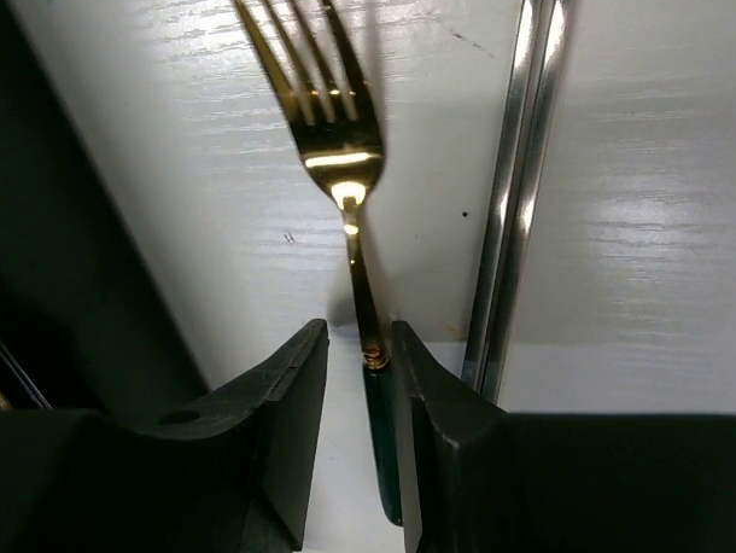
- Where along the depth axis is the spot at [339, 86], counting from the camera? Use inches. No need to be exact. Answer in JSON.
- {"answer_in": 4}
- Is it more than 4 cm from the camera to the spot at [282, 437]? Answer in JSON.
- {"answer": true}
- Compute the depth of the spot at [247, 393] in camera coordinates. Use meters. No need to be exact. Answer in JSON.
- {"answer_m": 0.09}
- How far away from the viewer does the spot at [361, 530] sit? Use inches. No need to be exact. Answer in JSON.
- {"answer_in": 9}
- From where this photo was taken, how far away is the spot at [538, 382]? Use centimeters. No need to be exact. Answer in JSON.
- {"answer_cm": 15}
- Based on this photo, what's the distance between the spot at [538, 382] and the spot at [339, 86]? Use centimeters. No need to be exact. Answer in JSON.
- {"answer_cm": 10}
